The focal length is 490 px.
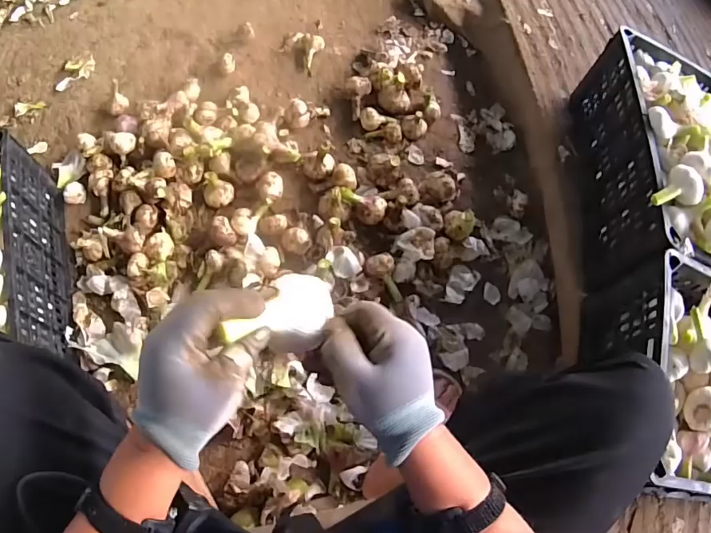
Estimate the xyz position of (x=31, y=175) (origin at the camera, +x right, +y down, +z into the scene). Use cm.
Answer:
(-55.2, -17.7, 70.9)

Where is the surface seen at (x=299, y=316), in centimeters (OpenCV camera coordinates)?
(-4.2, 3.7, 36.8)

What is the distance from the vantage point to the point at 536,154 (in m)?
0.916

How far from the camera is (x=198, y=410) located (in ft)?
0.985

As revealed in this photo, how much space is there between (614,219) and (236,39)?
0.854 meters

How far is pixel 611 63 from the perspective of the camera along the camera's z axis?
2.534ft

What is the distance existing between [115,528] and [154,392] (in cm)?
10.6

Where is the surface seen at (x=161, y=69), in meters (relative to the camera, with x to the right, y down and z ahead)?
(-0.402, -0.439, 0.943)

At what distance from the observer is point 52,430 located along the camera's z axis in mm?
351

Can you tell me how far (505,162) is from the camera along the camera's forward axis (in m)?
0.994

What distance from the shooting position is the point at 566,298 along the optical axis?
2.614ft

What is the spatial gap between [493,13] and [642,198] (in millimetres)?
611

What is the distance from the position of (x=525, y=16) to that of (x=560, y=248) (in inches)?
23.52

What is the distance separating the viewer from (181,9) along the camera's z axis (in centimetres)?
102.6

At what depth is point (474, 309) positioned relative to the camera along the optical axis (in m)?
0.843

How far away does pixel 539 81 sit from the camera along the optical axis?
936 mm

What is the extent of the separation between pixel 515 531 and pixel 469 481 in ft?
0.189
